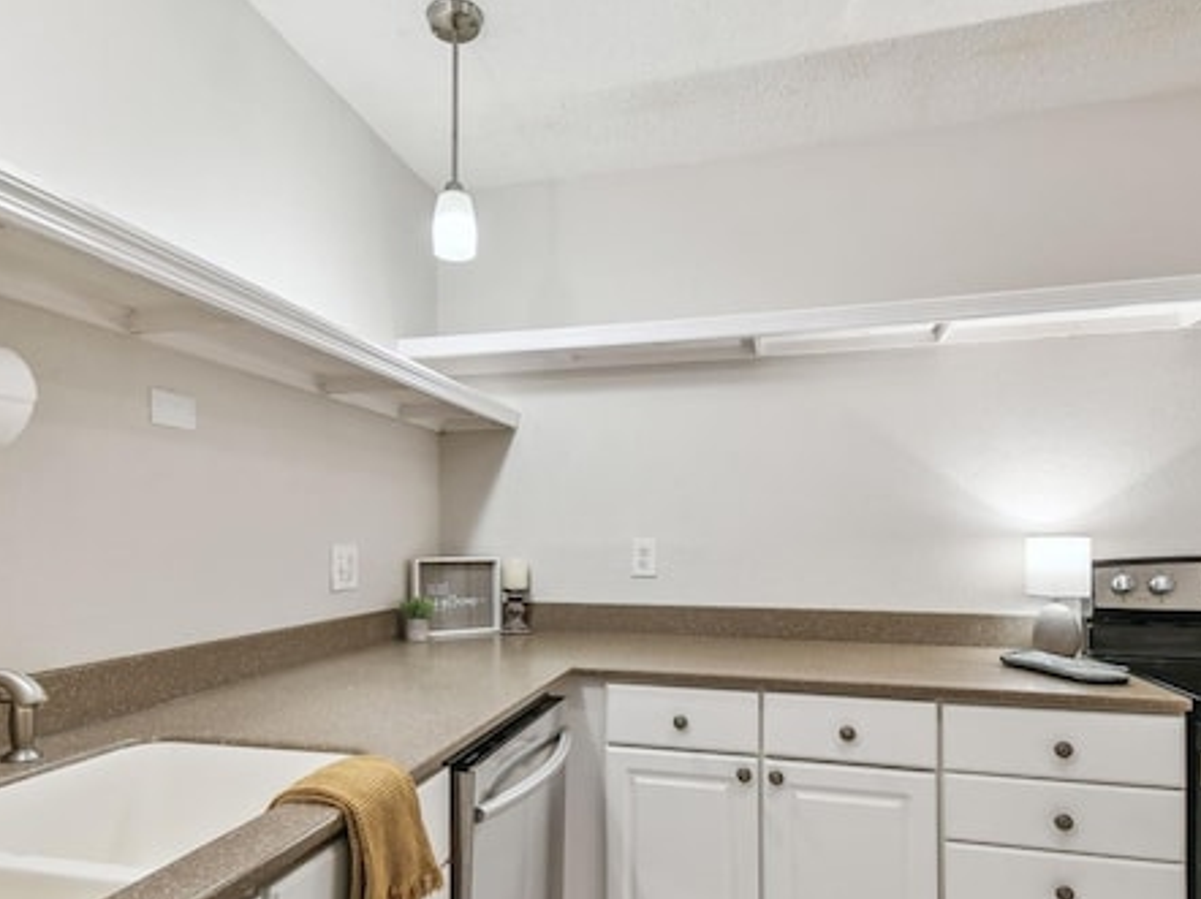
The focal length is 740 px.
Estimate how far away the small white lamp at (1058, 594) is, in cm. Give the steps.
Opposite edges: (1058, 534), (1058, 654)
True size ~ 31.7 cm
Size in pixels = 654 - 534 = 120 px
Depth = focal length * true size / size in pixels = 740 * 31.7 / 120 = 195.5 cm
